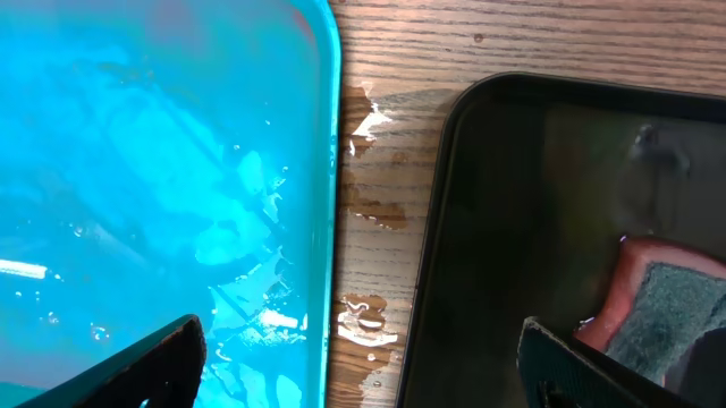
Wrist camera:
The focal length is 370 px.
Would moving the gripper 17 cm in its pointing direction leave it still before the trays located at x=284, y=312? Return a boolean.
false

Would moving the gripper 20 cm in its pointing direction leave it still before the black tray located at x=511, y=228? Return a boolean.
false

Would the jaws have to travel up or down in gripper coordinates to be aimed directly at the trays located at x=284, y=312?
Shift down.

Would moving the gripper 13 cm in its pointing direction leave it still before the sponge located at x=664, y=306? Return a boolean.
false

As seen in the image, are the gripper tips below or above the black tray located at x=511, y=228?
The gripper tips appear below the black tray located at x=511, y=228 in the image.

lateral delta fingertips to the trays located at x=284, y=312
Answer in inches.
My estimate is 2 in to the left.

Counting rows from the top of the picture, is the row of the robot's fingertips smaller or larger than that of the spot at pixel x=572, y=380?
The row number is smaller for the robot's fingertips.

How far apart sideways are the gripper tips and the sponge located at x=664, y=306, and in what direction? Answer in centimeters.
Something like 14 cm to the right.

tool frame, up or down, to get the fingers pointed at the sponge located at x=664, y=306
The gripper should go down.

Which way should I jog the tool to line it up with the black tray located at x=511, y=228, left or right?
Right.

